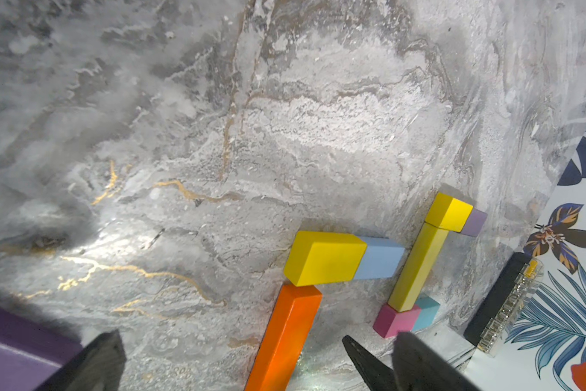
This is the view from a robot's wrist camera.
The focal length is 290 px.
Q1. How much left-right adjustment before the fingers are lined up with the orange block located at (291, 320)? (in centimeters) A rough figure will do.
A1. right: 2

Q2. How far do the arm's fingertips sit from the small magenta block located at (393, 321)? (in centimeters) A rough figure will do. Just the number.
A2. 25

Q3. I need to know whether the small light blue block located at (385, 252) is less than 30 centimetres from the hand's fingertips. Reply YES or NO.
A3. YES.

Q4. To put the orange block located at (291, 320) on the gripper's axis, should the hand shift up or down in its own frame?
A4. down

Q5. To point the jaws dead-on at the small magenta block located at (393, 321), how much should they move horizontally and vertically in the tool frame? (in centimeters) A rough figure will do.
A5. right: 14, then down: 16

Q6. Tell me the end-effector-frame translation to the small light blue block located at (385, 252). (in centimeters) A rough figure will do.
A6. right: 10, then down: 6, then forward: 12

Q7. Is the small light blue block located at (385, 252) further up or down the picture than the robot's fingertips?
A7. Up.

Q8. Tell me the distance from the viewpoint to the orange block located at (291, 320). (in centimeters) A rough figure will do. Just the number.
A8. 19

